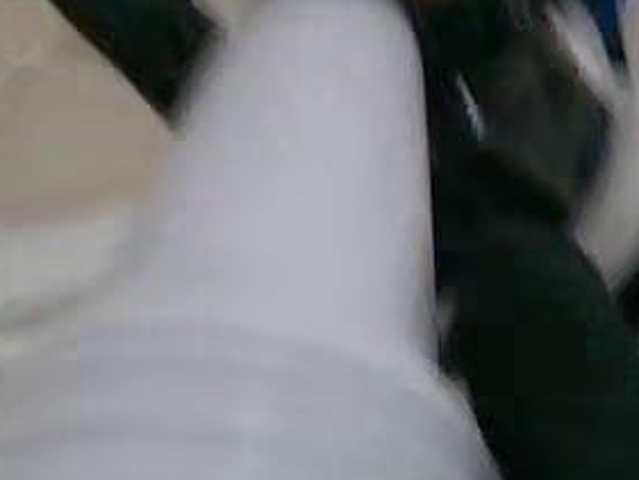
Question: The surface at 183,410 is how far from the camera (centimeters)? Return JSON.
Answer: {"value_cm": 6.7}

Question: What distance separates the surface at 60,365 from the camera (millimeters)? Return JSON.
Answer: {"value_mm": 75}

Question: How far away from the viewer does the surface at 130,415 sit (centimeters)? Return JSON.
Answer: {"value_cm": 6.7}

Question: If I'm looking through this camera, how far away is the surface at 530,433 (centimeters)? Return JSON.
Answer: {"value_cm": 7.0}

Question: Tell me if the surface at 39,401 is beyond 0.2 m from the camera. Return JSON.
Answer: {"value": false}

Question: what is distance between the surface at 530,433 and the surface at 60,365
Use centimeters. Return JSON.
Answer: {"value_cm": 3.7}

